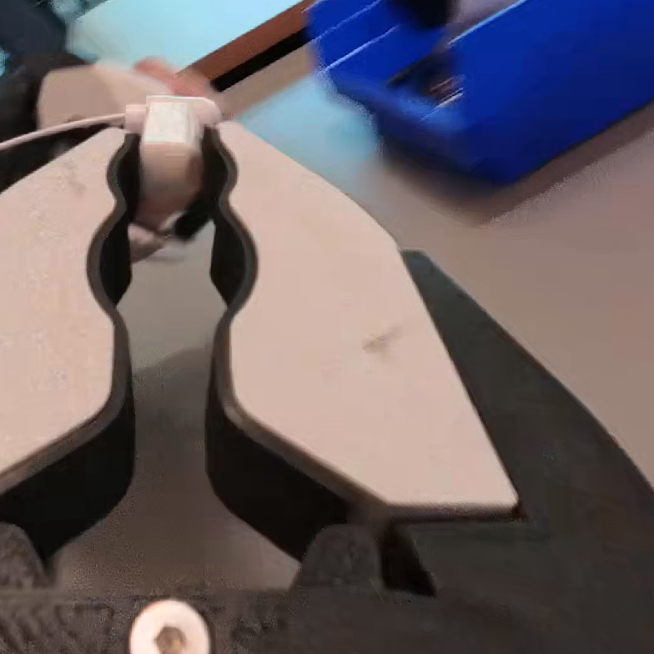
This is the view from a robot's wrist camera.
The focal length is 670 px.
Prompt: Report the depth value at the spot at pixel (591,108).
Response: 41.0 cm

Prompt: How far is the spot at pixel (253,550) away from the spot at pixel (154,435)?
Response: 9.8 cm

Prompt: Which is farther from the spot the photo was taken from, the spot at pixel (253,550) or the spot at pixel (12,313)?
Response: The spot at pixel (253,550)

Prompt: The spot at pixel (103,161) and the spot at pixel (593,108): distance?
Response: 37.2 cm

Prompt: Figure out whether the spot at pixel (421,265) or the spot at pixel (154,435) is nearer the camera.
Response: The spot at pixel (421,265)

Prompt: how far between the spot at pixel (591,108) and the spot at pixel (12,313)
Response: 40.0 cm

